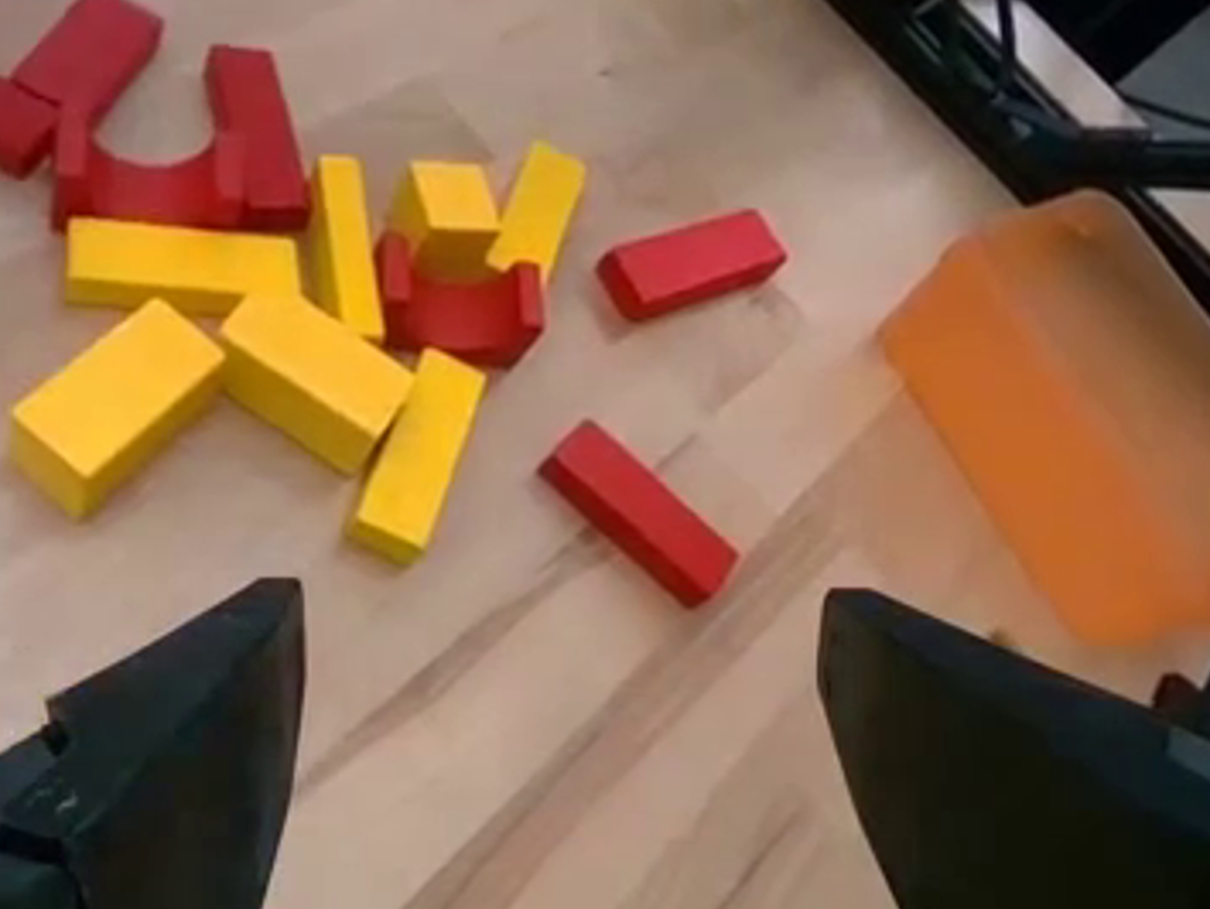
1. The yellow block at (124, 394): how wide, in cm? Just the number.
3.5
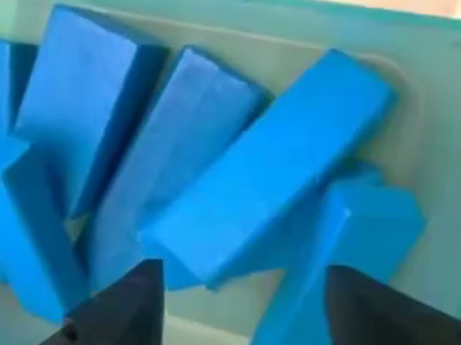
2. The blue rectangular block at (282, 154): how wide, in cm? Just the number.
2.5
